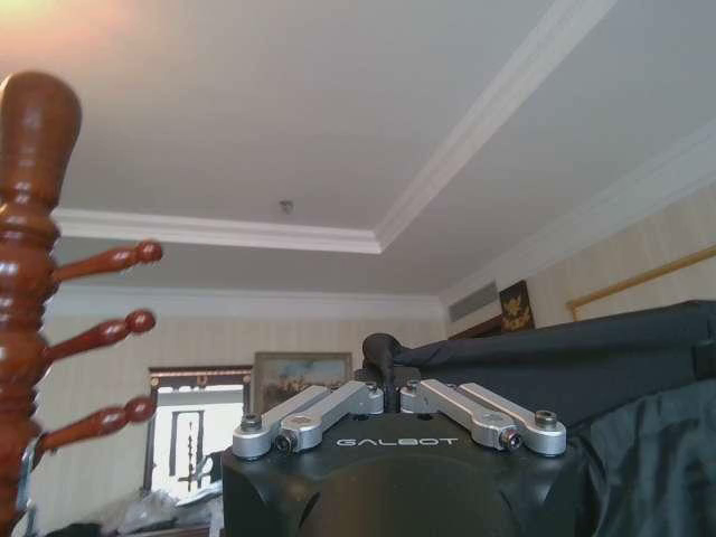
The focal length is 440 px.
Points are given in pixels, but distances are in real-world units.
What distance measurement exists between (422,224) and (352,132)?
894mm

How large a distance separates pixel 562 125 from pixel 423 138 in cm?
60.6

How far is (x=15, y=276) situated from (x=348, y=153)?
6.015ft

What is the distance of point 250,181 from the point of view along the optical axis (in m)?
2.341

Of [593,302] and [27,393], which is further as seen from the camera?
[593,302]

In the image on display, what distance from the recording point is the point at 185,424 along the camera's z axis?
3.196 meters

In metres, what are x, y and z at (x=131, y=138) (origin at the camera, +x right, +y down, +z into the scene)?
(-1.009, -0.600, 1.929)

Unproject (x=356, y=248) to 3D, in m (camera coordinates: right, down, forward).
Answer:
(-0.028, -0.174, 3.041)

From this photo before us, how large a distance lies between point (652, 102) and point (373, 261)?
1949 millimetres

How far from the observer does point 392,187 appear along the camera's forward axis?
8.277 ft

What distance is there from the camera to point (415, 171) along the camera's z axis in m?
2.372

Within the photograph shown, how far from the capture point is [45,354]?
477mm

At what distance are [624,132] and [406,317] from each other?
250.1 centimetres

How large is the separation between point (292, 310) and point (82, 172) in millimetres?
1997

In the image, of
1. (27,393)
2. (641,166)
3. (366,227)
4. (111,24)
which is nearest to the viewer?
(27,393)

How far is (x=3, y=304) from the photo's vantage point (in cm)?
46.5

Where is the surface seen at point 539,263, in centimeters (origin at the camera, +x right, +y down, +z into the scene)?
(122.6, -7.3, 300.8)

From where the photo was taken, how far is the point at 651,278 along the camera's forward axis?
224.1 cm

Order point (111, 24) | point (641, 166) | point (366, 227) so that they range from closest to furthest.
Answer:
point (111, 24), point (641, 166), point (366, 227)

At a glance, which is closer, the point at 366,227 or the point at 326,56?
the point at 326,56

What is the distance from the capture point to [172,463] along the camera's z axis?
10.135ft

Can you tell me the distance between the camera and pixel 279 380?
3.548 meters

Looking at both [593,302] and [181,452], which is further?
[181,452]
